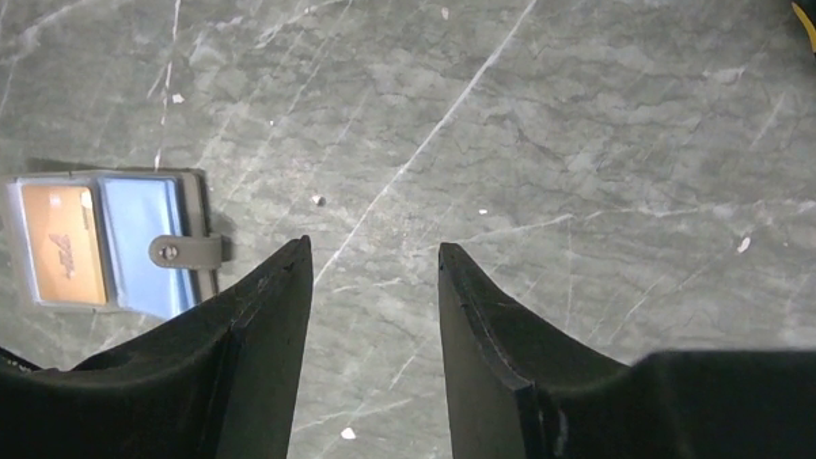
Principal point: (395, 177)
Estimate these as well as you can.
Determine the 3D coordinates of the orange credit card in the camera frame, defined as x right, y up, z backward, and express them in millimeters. (-229, -18, -399)
